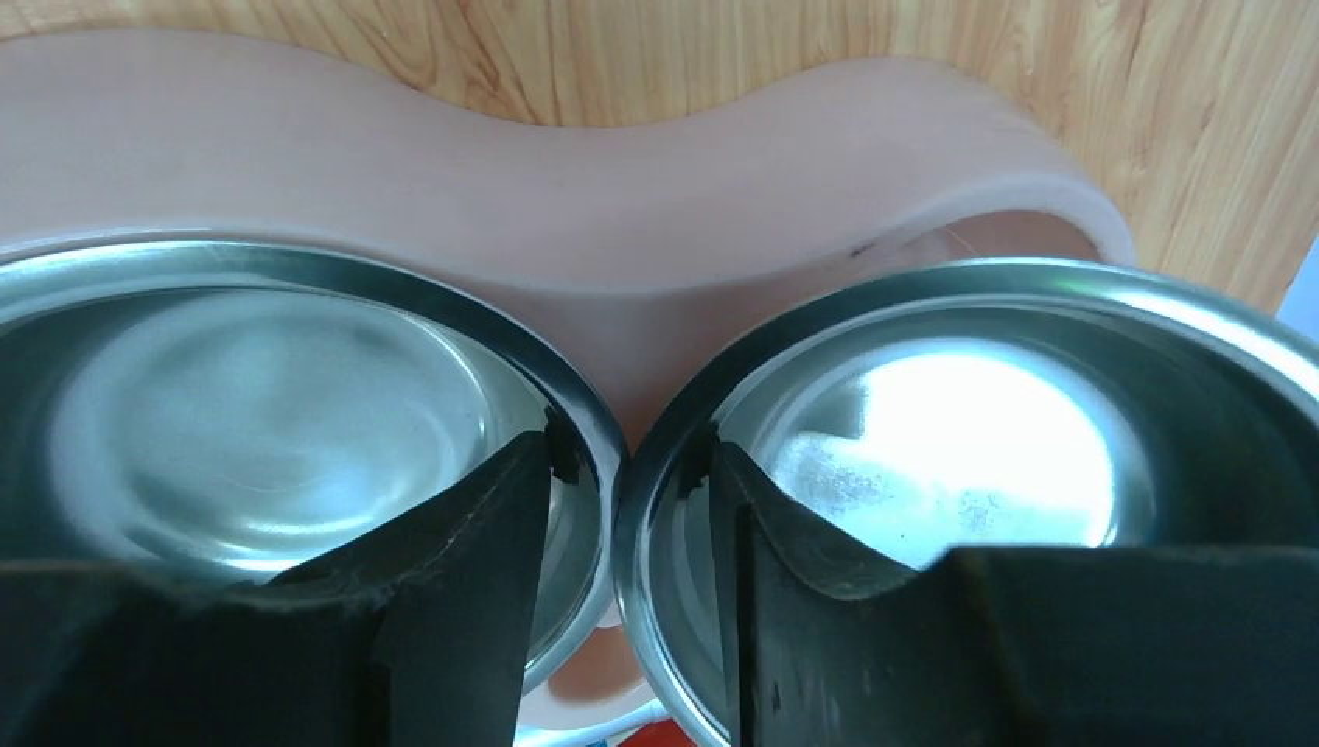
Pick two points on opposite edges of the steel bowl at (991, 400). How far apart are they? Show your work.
Real size ≈ 13.0 cm
Edges: (617, 574), (1303, 341)
Size in the image = √((1303 - 617)² + (574 - 341)²) = 724 px
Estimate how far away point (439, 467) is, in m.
0.164
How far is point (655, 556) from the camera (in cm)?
14.6
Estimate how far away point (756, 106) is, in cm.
15.4
